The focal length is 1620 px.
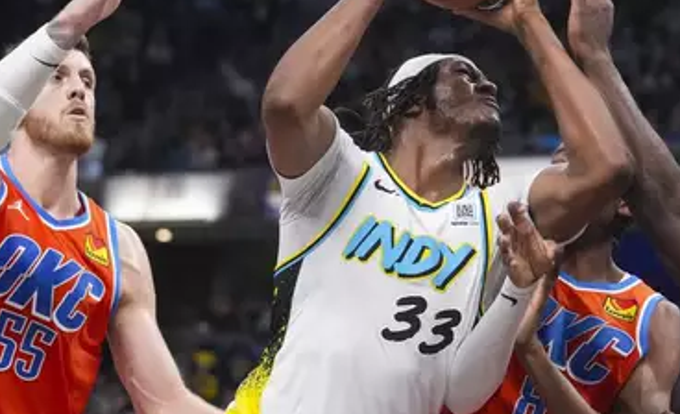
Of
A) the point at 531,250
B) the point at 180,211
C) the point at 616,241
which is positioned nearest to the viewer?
the point at 531,250

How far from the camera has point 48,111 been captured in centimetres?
533

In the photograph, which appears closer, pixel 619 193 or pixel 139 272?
pixel 619 193

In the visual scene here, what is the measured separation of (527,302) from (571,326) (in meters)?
0.57

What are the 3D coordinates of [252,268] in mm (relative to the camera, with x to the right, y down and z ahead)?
(-1496, 1058, 27764)

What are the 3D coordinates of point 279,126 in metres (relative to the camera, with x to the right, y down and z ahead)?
(-0.17, -0.22, 4.49)

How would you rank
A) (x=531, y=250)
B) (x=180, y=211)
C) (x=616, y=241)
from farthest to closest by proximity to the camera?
(x=180, y=211)
(x=616, y=241)
(x=531, y=250)

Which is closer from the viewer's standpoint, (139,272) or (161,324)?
(139,272)

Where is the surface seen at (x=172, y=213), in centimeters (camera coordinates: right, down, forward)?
(-253, 10, 2470)

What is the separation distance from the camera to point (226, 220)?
80.2 ft

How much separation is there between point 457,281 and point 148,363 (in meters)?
1.26

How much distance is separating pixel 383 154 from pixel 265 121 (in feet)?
2.02

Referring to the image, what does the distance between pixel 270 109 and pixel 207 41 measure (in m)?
24.1

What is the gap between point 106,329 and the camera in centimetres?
539

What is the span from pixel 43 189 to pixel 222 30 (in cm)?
2335

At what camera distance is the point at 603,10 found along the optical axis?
494 cm

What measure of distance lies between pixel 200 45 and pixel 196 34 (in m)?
0.20

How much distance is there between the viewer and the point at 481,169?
513 centimetres

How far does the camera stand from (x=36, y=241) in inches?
200

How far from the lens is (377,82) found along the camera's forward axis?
24836 millimetres

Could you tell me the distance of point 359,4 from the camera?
458 centimetres

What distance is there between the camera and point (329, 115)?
464 cm

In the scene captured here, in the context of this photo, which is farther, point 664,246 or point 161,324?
point 161,324
